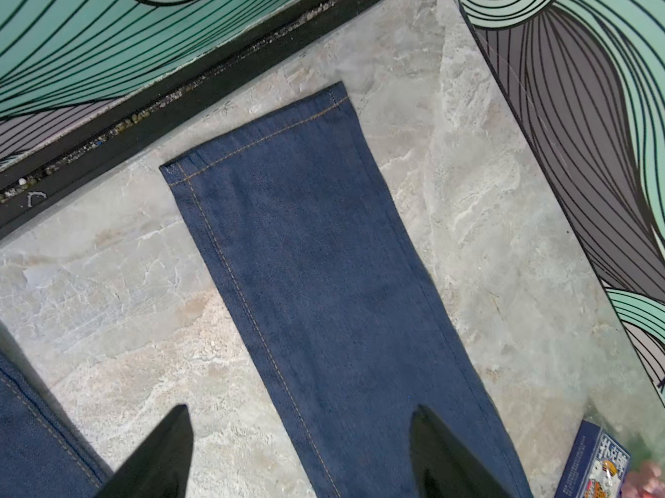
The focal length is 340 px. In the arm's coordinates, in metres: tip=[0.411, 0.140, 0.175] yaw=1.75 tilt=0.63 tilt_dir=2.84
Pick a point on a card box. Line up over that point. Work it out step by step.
Card box: at (591, 474)
Going straight down, the gripper lands at: (223, 320)
Error right in the image: about 0.374 m
Error up in the image: about -0.164 m
Image right, in the arm's axes = (cos(yaw), sin(yaw)) = (cos(1.75), sin(1.75)) = (-0.178, 0.984)
Image up, in the arm's axes = (-sin(yaw), cos(yaw)) = (-0.984, -0.178)
Move = error right * image right + error up * image up = 0.374 * (-0.178, 0.984) + (-0.164) * (-0.984, -0.178) = (0.095, 0.397) m
Goal = tip + move = (0.411, 0.140) + (0.095, 0.397) = (0.506, 0.537) m
Length of the move = sqrt(0.095^2 + 0.397^2) = 0.408 m
Lined up before the move (within 0.02 m)? 0.408 >= 0.02, so no
